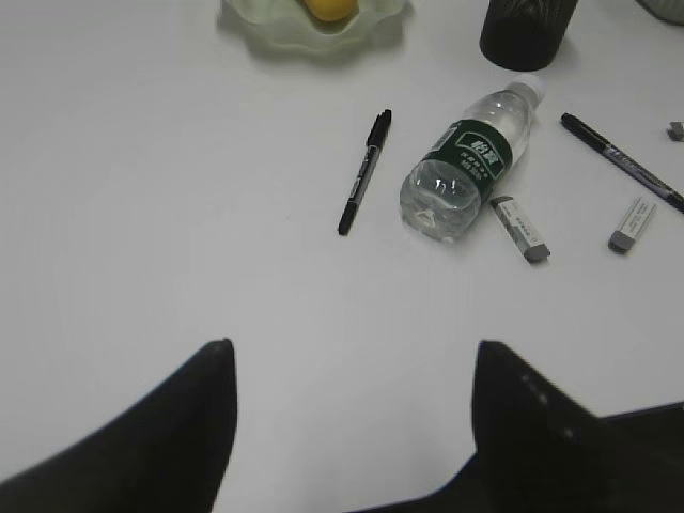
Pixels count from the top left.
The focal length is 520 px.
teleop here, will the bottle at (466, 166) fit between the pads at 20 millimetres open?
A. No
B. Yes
A
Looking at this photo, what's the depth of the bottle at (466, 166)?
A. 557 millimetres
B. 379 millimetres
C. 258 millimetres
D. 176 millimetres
B
